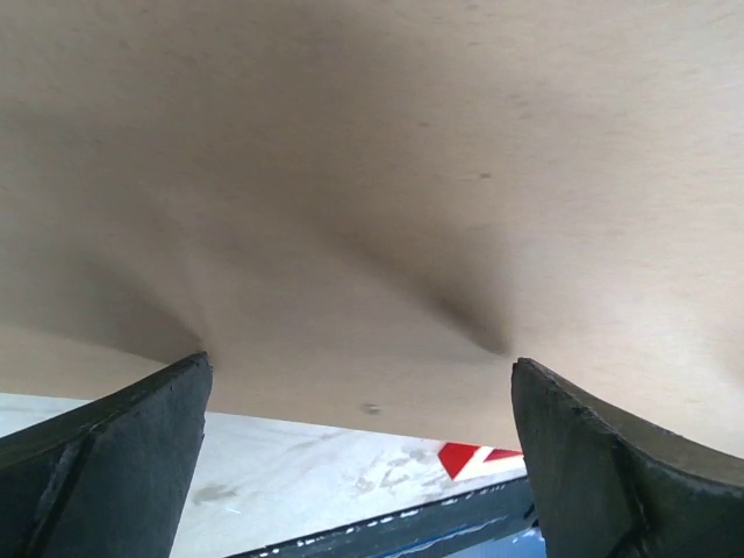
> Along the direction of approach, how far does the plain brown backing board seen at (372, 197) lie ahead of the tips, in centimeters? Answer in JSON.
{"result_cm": 1.2}
